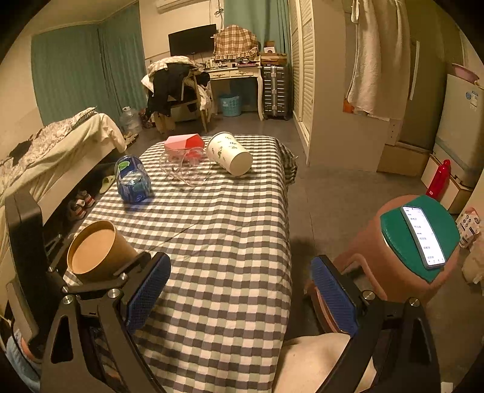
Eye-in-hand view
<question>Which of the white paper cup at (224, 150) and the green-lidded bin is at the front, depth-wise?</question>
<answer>the white paper cup</answer>
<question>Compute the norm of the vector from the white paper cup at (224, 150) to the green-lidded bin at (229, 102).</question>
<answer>approx. 7.5 ft</answer>
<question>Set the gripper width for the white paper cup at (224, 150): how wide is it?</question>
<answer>approx. 0.2 ft</answer>
